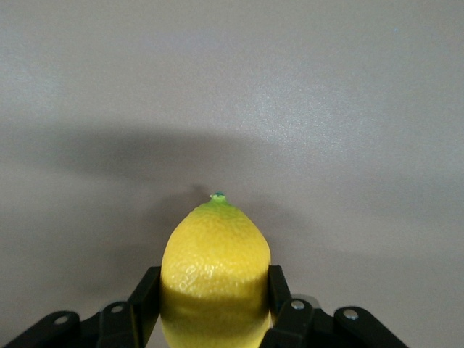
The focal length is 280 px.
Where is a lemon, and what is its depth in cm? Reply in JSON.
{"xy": [216, 257], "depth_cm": 13.4}
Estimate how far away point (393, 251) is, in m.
0.197
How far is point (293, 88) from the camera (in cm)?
17.9
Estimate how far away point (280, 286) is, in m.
0.132
